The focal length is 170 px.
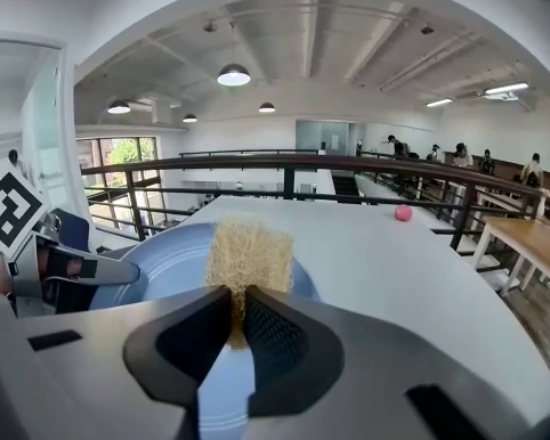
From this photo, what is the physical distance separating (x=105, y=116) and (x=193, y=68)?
2797 mm

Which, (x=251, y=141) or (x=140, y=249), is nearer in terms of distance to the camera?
(x=140, y=249)

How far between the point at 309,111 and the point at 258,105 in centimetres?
183.1

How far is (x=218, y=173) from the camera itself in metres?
6.252

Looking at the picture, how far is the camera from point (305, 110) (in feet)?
17.637

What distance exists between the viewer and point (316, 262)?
1.522ft

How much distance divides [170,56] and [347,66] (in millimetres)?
4891

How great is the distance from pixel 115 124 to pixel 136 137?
1.570 meters

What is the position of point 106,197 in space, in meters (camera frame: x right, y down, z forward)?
(-5.056, -0.570, 3.685)

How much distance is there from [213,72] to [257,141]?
284.0cm

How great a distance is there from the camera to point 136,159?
15.562 ft

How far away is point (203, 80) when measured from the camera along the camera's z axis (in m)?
3.955

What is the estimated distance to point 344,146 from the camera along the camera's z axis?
6087mm

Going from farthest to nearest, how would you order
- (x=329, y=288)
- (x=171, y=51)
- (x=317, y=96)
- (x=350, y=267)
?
(x=317, y=96), (x=171, y=51), (x=350, y=267), (x=329, y=288)

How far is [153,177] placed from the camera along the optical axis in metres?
5.536

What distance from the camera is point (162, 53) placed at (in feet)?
7.291

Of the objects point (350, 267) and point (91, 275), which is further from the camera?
point (350, 267)

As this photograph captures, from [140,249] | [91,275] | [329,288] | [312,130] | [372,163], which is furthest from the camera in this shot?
[312,130]

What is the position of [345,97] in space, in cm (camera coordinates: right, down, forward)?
(259.8, -412.8, 505.3)

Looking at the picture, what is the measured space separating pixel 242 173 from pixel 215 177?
113.3 cm

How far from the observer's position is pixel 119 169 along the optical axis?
1.080 meters

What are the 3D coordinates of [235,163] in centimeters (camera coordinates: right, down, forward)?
(-23.3, -34.3, 98.6)

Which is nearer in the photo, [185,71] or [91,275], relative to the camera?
[91,275]
